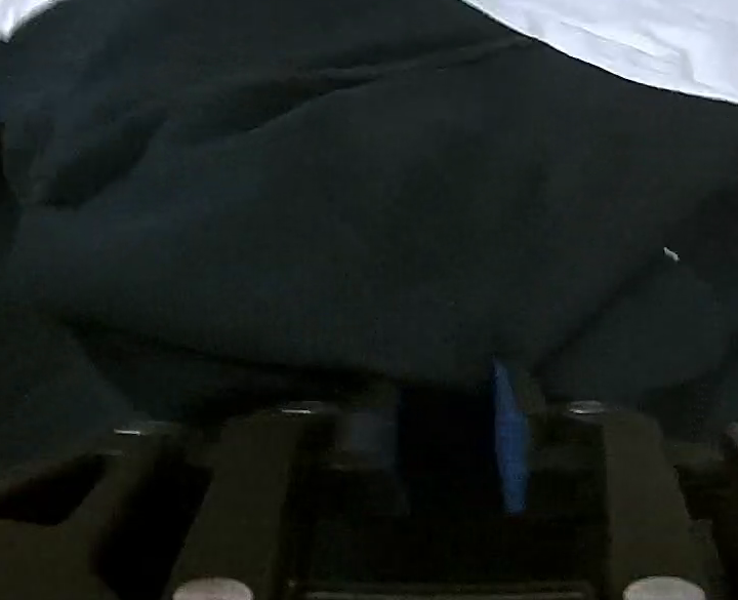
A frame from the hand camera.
| depth of the spot at pixel x=275, y=557 (cm) | 7 |
| the spot at pixel x=696, y=599 range from camera (cm) | 6 |
| straight-line distance the spot at pixel x=610, y=556 to the spot at pixel x=275, y=557 (cm) | 3 |
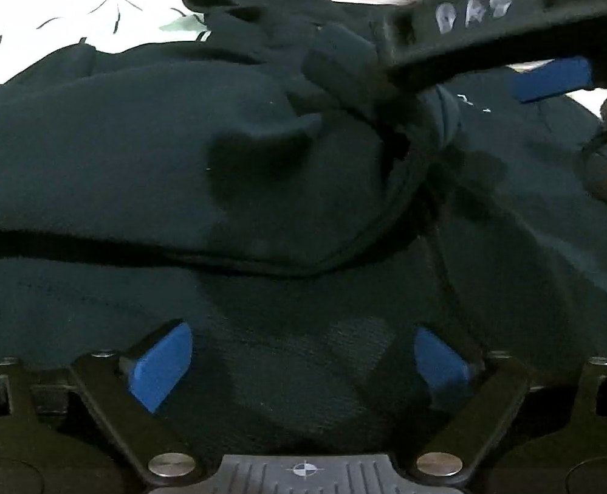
| depth of the spot at pixel x=0, y=87 (cm) | 22 |
| the spot at pixel x=362, y=278 range from camera (cm) | 16 |
| straight-line distance the spot at pixel x=231, y=397 to the spot at pixel x=168, y=399 (cm) | 2 |
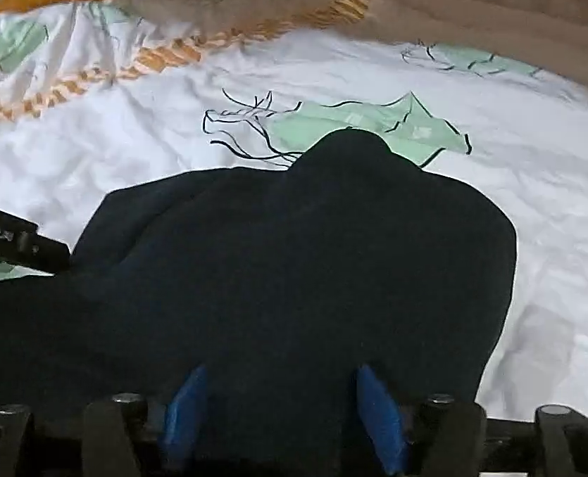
| depth of the spot at pixel x=470, y=118 (cm) | 59 |
| the spot at pixel x=508, y=328 range from camera (cm) | 27 |
| straight-line distance the spot at pixel x=104, y=472 to the spot at pixel x=565, y=393 (cm) | 23 |
